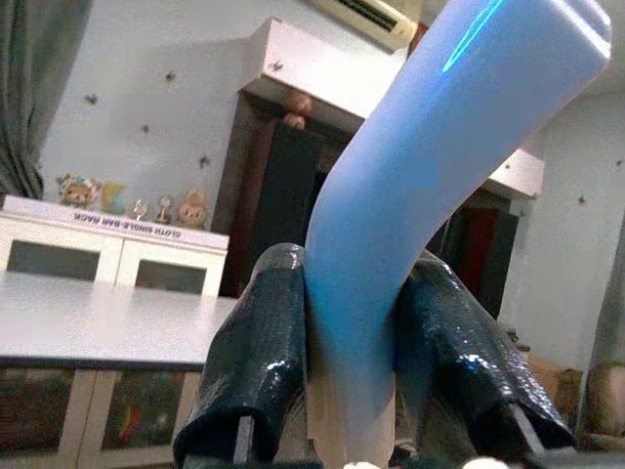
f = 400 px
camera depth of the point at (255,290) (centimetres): 6.9
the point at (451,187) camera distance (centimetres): 6.5
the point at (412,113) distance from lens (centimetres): 6.0
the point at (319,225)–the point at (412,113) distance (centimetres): 2.4
